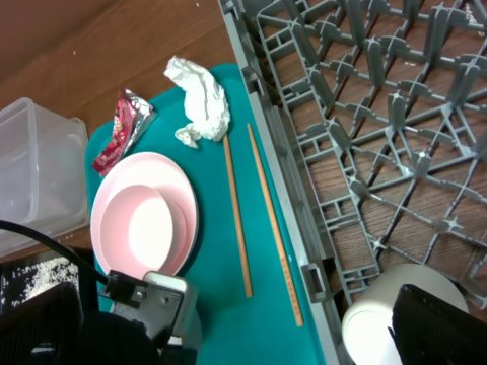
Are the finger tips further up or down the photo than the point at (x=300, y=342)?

Up

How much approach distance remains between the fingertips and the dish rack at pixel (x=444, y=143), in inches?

8.7 inches

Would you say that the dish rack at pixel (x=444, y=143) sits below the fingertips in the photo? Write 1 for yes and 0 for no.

0

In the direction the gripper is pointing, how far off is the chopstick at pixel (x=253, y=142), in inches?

12.5 inches

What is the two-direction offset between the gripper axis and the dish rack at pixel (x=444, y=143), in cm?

19.3 centimeters to the right, 2.3 centimeters down

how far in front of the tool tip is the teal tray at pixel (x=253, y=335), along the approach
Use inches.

7.7 inches

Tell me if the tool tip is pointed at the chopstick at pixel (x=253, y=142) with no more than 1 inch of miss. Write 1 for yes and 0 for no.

0

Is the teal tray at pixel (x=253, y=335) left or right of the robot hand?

Right

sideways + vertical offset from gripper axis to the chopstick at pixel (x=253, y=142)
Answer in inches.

0.8 inches to the right, 2.1 inches down

